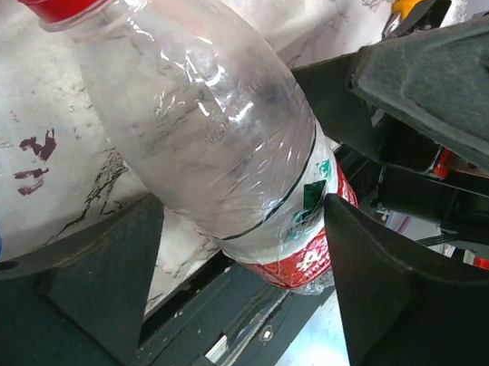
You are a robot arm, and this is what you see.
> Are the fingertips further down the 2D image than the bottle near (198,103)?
yes
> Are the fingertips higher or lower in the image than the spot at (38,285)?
higher
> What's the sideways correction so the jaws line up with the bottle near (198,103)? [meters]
left by 0.010 m
